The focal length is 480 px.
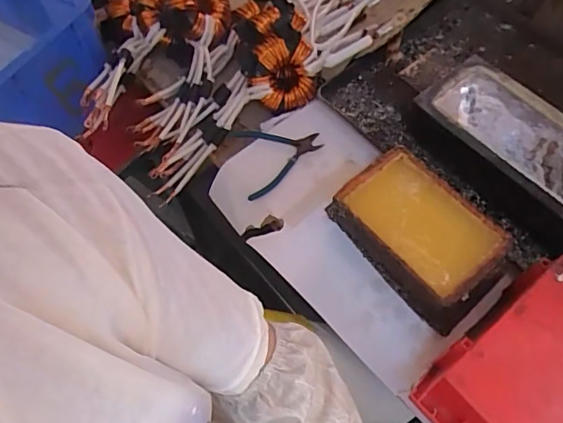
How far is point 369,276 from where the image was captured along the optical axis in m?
0.643

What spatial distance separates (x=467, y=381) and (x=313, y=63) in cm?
51.5

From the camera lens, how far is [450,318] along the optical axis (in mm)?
595

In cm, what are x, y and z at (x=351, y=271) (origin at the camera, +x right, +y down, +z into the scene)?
(9.5, 8.1, 64.7)

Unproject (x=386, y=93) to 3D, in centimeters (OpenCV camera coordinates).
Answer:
(17.6, -19.8, 79.7)

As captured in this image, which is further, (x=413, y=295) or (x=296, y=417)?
(x=413, y=295)

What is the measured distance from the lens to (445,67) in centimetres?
70.7

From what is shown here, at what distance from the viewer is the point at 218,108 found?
0.781 metres

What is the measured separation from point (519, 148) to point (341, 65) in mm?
298

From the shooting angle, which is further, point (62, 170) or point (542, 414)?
point (542, 414)

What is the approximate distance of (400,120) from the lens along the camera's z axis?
756mm

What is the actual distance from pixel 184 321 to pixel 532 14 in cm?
90.9

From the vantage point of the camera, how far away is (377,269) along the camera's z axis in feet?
2.112

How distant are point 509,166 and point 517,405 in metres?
0.295

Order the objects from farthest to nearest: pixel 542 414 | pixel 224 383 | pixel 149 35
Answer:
1. pixel 149 35
2. pixel 542 414
3. pixel 224 383

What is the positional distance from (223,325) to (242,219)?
38.5cm

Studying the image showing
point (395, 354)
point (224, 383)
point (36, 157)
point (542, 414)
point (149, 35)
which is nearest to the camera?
point (36, 157)

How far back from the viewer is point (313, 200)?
0.702m

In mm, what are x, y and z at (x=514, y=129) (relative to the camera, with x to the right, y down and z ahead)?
(321, -113, 651)

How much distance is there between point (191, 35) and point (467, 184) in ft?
1.655

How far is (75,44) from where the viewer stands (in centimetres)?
77.1

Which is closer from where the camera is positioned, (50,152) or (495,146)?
(50,152)

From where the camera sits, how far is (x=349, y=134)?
0.744 metres
